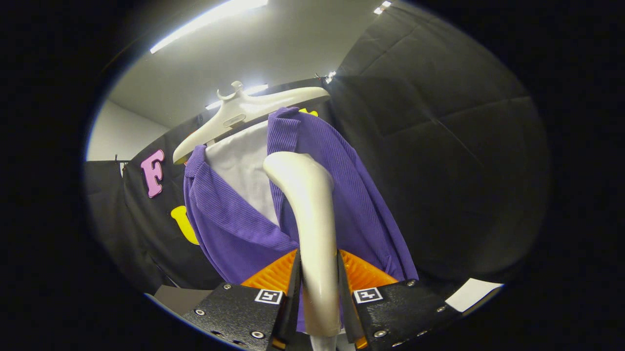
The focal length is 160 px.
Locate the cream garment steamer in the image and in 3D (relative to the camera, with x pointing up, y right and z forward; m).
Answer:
(313, 220), at (-0.035, -0.003, 0.124)

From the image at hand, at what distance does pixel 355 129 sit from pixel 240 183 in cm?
82.2

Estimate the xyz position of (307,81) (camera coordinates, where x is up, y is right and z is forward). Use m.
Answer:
(0.909, -0.075, 1.024)

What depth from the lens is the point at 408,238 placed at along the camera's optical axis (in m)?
0.677

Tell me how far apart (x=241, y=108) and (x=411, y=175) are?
2.242 feet

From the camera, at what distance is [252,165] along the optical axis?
0.252 meters

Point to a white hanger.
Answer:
(244, 109)

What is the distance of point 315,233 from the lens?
0.394 feet

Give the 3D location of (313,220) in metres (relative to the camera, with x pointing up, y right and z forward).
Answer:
(-0.035, -0.002, 0.124)

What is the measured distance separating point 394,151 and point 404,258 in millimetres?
590

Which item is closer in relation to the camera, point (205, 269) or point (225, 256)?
point (225, 256)

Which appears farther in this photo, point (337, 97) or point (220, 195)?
point (337, 97)

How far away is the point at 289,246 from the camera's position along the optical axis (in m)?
0.211

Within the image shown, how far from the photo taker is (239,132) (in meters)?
0.251

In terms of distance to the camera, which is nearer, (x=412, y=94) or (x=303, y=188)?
(x=303, y=188)

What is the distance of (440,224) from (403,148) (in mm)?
421

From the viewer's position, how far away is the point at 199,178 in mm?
214

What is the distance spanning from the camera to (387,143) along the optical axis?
0.703 meters

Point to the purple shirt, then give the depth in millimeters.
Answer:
[229, 229], 203 millimeters

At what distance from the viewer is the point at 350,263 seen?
10.6 centimetres
